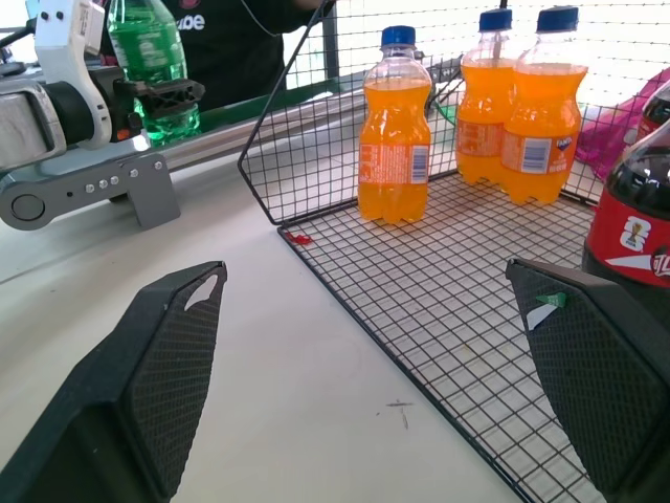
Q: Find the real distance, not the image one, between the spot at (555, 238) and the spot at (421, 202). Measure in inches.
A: approx. 4.5 in
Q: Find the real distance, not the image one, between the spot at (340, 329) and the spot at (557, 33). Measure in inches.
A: approx. 11.3 in
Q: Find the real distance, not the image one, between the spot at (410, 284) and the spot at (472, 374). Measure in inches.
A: approx. 3.5 in
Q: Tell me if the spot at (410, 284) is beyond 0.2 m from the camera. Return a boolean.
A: true
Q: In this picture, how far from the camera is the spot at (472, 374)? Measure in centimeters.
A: approx. 23.4 cm
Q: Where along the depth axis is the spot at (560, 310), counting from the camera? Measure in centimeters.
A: approx. 7.8 cm
